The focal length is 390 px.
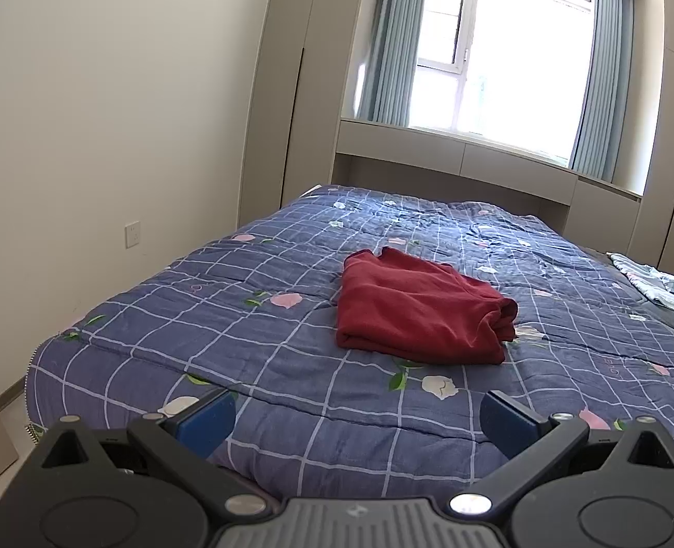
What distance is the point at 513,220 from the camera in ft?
4.505

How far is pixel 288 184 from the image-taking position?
2186 mm

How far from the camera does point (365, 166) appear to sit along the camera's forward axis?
92.35 inches

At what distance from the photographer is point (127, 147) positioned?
1225 millimetres

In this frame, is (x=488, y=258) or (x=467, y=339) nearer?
(x=467, y=339)

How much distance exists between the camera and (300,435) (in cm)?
28.2

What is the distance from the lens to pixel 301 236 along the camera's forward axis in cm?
79.5

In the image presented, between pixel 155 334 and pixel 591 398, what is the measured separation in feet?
1.598

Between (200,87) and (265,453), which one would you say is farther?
(200,87)

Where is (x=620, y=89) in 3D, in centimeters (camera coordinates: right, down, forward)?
(189.8, -132.0, 185.6)

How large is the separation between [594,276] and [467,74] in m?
1.953

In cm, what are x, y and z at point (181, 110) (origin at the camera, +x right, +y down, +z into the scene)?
(-68.6, -72.5, 147.7)

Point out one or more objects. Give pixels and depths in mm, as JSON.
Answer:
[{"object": "bed", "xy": [261, 356], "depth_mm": 370}]

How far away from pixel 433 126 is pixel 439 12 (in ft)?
2.939

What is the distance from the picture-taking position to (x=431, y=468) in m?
0.259

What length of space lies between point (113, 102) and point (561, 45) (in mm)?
2695

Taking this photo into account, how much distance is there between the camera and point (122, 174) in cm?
124.4

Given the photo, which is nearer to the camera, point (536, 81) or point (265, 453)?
point (265, 453)
